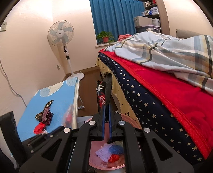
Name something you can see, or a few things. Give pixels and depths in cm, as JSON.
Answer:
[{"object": "black snack wrapper", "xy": [104, 91], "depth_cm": 13.1}, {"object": "potted plant", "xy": [105, 37], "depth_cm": 157.8}, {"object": "standing fan", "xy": [61, 33], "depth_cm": 87.7}, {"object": "bed", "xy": [166, 93], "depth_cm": 16.8}]

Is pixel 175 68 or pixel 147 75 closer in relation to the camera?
pixel 175 68

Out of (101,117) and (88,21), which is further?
(88,21)

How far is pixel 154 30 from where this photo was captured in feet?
4.775

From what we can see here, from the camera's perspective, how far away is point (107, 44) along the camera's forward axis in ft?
4.928

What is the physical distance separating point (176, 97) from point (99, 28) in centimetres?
229.8

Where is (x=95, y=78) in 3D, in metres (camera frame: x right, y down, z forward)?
(-0.198, -0.147, 1.385)

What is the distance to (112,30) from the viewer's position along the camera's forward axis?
185.2 centimetres

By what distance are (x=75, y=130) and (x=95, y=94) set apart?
0.981 metres

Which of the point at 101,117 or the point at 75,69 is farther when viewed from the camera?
the point at 75,69

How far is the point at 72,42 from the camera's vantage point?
50.63 inches

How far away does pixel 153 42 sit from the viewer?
356 mm

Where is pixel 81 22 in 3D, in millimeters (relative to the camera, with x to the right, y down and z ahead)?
(-468, -1225, 1134)

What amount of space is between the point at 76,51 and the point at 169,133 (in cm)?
167.2

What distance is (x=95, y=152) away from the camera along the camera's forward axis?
0.342m

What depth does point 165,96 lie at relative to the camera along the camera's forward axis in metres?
0.162

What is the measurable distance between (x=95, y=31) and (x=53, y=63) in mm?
951

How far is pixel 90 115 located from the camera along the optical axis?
2.506ft
